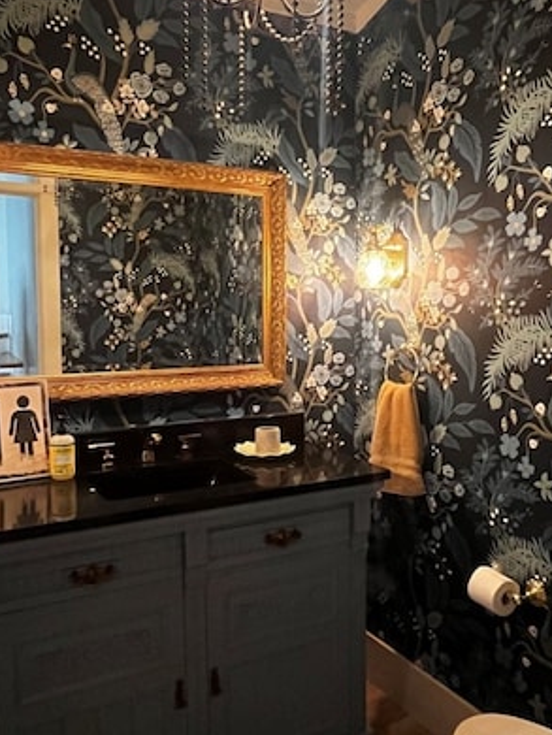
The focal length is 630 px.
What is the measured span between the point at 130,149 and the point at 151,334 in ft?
1.94

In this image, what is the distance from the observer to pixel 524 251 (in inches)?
70.7

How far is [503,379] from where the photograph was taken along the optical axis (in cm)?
189

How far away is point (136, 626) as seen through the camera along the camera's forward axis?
5.26ft

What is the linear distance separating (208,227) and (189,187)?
0.47ft

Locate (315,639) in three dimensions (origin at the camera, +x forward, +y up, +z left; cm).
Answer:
(187, -80, -12)

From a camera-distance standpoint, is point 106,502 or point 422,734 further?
point 422,734

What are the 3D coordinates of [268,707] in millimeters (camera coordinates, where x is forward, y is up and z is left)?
(1813, -965, 22)

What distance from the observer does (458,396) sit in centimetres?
205

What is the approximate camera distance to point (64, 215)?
6.34 ft

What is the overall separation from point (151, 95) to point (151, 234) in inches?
17.4

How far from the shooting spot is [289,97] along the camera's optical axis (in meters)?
2.27

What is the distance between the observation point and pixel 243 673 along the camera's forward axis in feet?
5.79

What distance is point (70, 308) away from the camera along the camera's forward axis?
1968 millimetres

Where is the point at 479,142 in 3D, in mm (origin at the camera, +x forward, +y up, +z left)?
(1912, 683, -615)

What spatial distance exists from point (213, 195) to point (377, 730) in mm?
1911

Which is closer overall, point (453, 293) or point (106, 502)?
point (106, 502)

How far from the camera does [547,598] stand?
179 cm

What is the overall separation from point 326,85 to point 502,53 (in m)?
0.70

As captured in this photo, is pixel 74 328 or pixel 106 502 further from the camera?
pixel 74 328

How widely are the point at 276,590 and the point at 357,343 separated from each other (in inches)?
41.0
